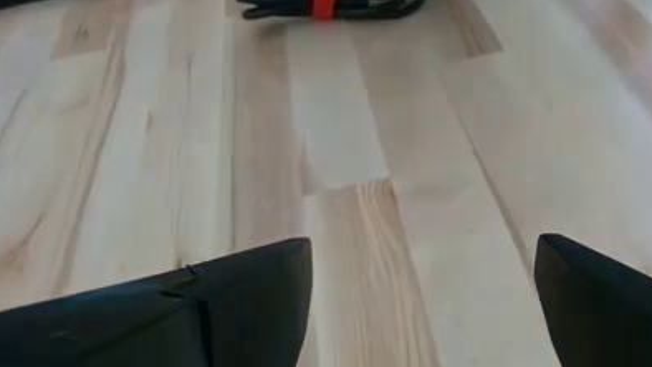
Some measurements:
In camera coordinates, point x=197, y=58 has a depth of 14.5 inches.
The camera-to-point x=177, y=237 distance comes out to 10.3 inches.
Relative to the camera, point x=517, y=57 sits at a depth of 12.1 inches.
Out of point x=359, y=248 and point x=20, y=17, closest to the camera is point x=359, y=248.
